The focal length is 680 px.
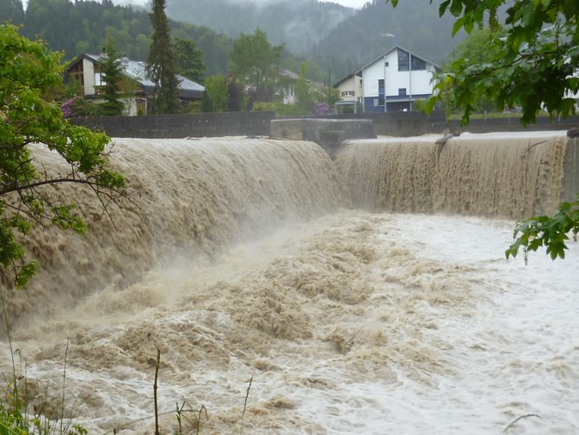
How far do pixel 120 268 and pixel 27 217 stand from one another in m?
1.50

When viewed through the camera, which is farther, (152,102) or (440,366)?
(152,102)

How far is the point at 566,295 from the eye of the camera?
28.2 ft

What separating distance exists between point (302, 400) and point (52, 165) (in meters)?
4.72

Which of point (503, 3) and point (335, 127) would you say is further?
point (335, 127)

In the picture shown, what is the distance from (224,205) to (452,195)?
648 cm

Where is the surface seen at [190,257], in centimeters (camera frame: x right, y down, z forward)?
(-144, 58, 981)

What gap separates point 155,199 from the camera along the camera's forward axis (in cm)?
972

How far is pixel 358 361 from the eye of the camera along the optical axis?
6.14 meters

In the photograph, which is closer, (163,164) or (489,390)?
(489,390)

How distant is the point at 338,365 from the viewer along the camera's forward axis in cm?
605

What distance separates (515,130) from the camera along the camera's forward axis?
88.7ft

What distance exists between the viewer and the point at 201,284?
8.65m

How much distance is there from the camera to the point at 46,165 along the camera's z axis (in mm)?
8111

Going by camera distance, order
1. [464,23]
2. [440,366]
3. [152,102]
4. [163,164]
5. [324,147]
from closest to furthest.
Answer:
[464,23]
[440,366]
[163,164]
[324,147]
[152,102]

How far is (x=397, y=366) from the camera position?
606 centimetres

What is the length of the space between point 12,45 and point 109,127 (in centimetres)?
1768

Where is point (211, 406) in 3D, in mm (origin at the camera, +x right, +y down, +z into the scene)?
(-579, 1393, 5000)

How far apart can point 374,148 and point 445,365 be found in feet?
37.7

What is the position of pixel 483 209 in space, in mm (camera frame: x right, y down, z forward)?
(4257, -170, 15268)

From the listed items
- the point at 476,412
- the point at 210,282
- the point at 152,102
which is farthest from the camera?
the point at 152,102

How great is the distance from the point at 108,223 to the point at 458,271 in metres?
4.82

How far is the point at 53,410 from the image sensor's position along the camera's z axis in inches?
181
